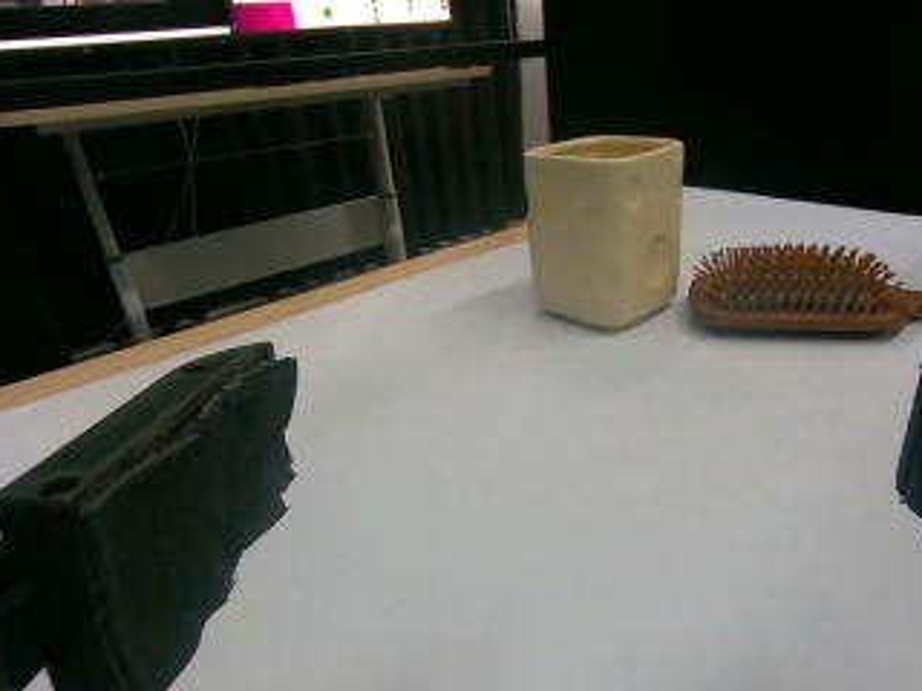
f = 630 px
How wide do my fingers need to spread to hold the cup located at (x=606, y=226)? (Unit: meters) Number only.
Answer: 0.100
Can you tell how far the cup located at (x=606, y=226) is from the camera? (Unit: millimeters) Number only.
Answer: 370
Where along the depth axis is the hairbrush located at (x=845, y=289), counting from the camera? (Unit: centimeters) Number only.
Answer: 36.5
